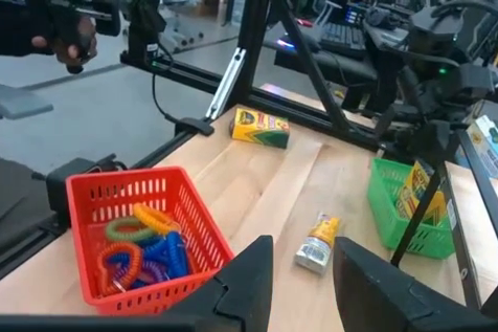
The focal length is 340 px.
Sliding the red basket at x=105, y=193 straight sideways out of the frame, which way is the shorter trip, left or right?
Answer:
left
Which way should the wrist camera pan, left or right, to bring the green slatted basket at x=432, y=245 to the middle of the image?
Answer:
right
